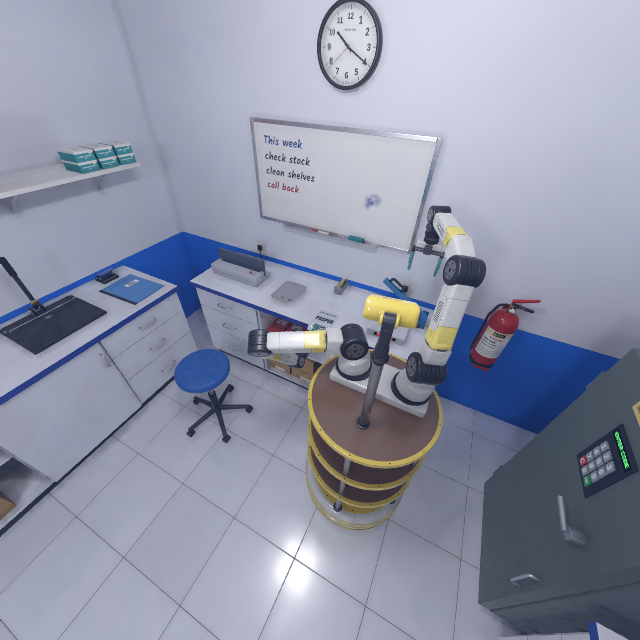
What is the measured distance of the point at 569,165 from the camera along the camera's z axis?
1193 millimetres

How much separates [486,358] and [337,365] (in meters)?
1.015

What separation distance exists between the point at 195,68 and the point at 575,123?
1.946m

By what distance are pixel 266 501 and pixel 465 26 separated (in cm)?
247.9

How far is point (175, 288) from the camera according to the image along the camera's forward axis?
78.20 inches

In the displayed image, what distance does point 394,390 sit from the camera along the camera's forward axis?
1.192 metres

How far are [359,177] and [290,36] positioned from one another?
70.9 cm

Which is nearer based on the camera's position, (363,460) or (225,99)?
(363,460)

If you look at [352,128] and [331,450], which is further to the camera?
[352,128]

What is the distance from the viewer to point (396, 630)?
1333 mm

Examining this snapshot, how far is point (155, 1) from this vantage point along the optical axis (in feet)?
5.072

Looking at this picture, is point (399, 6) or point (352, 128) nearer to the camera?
point (399, 6)

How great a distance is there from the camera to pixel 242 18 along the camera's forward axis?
1.412m

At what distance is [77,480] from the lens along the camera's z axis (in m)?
1.767

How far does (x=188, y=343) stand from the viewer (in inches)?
90.79

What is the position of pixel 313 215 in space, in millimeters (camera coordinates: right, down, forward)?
(-43, -684, 1858)

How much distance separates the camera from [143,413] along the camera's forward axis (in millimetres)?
2120

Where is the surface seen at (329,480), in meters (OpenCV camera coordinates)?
(0.047, 0.794, 1.403)

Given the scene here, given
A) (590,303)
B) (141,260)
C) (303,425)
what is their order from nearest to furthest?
(590,303) < (303,425) < (141,260)

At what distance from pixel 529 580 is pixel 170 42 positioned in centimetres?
311.3

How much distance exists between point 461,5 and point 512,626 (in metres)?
2.693

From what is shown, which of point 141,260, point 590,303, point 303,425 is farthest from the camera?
point 141,260

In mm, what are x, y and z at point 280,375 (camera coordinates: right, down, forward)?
(-322, 452, 2314)
